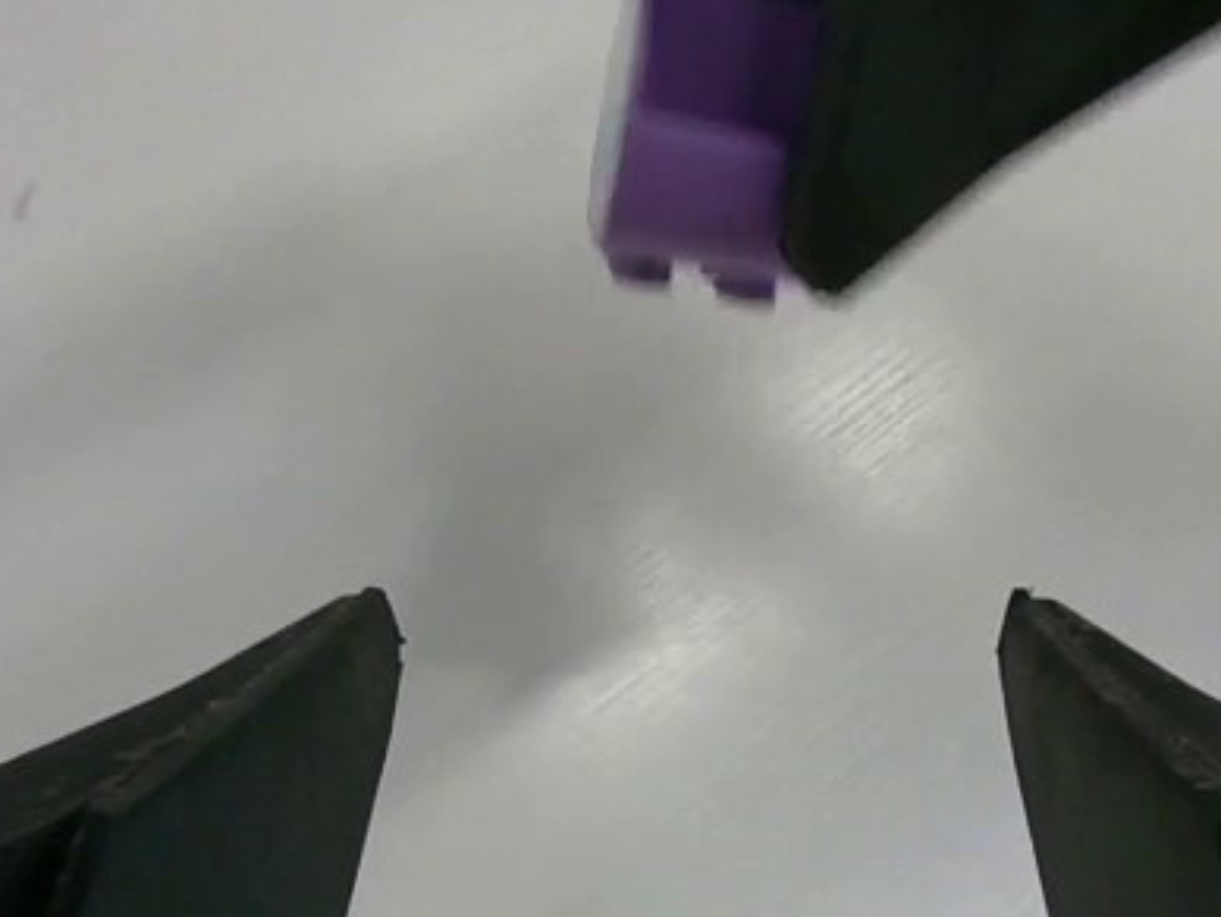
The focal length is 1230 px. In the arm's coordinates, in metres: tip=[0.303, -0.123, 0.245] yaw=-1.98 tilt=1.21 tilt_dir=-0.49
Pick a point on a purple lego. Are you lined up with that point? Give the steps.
Purple lego: at (720, 80)
Going straight down, the gripper lands at: (561, 792)
Gap right in the picture: about 0.000 m
Gap up in the picture: about 0.068 m
Picture right, in the arm's axes = (cos(yaw), sin(yaw)) = (cos(-1.98), sin(-1.98)) = (-0.398, -0.917)
Picture up, in the arm's axes = (-sin(yaw), cos(yaw)) = (0.917, -0.398)
Move = gap right * picture right + gap up * picture up = 0.000 * (-0.398, -0.917) + 0.068 * (0.917, -0.398) = (0.062, -0.027) m
Target = tip + move = (0.303, -0.123) + (0.062, -0.027) = (0.365, -0.150) m
Length of the move = sqrt(0.062^2 + (-0.027)^2) = 0.068 m
Lined up (within 0.02 m)? 0.068 >= 0.02, so no
